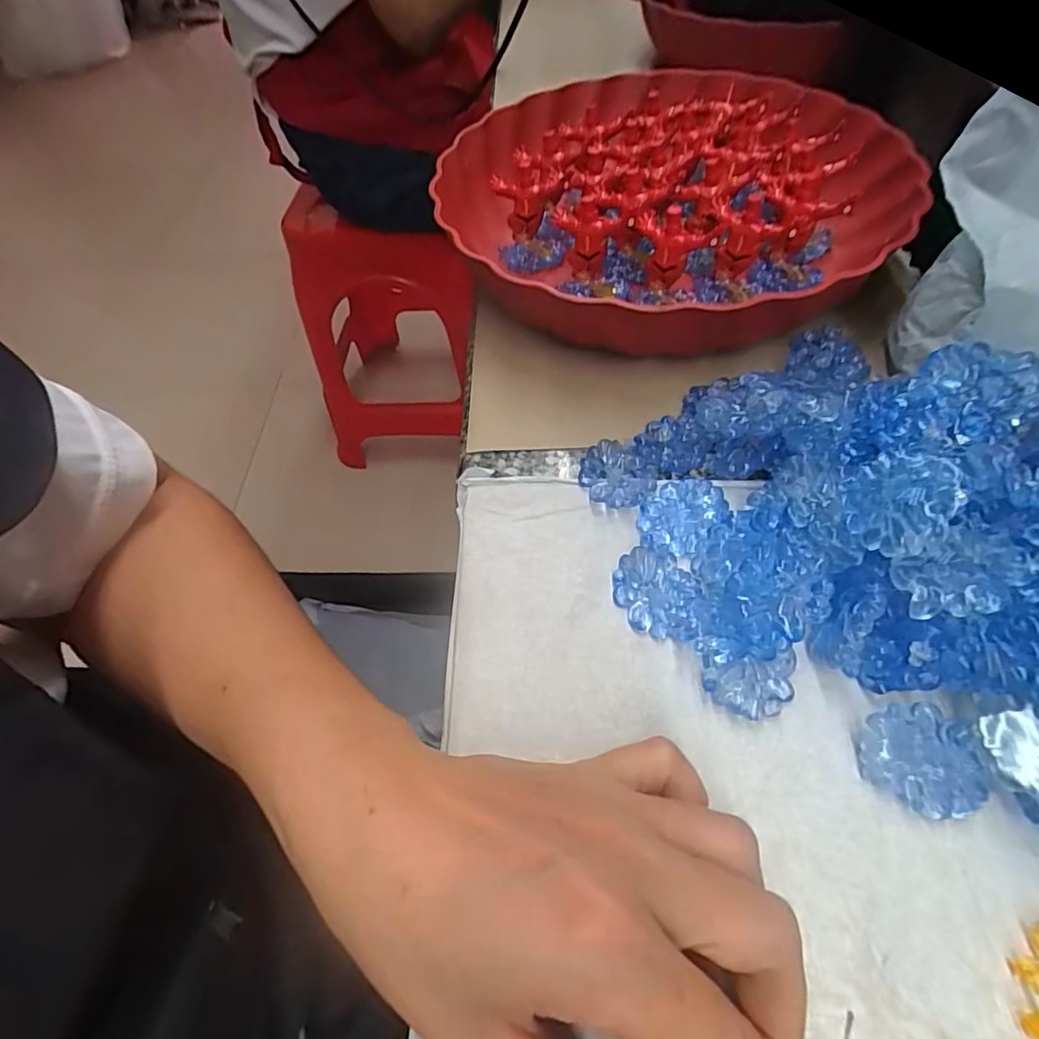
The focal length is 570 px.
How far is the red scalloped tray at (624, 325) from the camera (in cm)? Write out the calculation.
Edges: (431, 197), (932, 197)
Actual size ≈ 28.4 cm
Size in the image = 932 − 431 = 501 px
Depth = focal length × actual size / size in the image = 570 × 28.4 / 501 = 32.3 cm
